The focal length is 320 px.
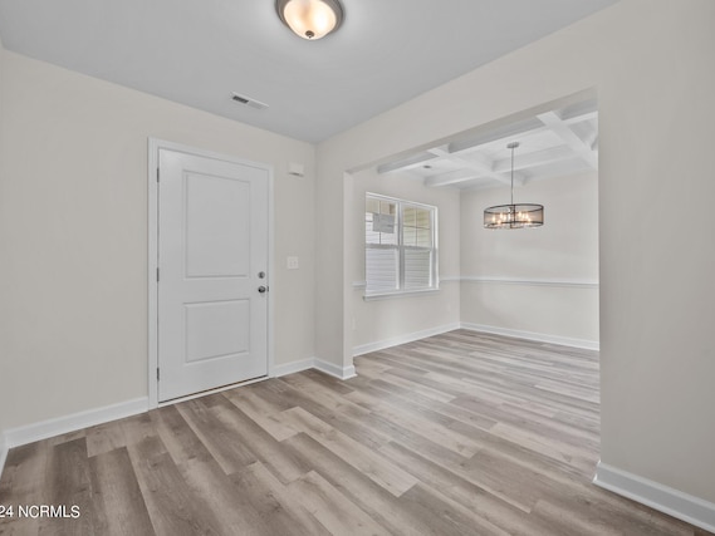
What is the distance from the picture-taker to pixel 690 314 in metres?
1.44

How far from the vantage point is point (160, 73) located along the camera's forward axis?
2.39 meters

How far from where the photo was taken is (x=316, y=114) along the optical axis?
301cm

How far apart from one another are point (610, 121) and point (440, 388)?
2.43 m

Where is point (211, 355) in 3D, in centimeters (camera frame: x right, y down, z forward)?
(-133, 81, 301)

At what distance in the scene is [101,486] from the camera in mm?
1765

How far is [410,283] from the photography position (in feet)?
16.6

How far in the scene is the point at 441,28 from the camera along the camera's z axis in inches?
74.2

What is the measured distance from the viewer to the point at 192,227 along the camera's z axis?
2.89m

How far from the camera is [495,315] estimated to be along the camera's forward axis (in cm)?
539

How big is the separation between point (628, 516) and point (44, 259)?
3.69 m

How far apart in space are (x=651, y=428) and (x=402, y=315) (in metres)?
3.38

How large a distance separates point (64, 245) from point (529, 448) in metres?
3.43

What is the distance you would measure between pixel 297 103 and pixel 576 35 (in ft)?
6.68

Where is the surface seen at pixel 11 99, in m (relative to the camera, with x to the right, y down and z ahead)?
(-2.23, -1.09, 2.18)

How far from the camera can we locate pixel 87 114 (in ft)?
7.99

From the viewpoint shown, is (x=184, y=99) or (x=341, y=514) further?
(x=184, y=99)

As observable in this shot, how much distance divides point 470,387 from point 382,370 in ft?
3.16

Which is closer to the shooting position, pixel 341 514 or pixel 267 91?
pixel 341 514

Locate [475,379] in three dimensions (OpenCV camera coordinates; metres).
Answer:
(1.21, 1.14, 3.24)

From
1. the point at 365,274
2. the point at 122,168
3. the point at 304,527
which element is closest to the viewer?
the point at 304,527

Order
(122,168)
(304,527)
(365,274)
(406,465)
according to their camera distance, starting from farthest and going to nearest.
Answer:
(365,274), (122,168), (406,465), (304,527)

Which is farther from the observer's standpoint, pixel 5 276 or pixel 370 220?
pixel 370 220
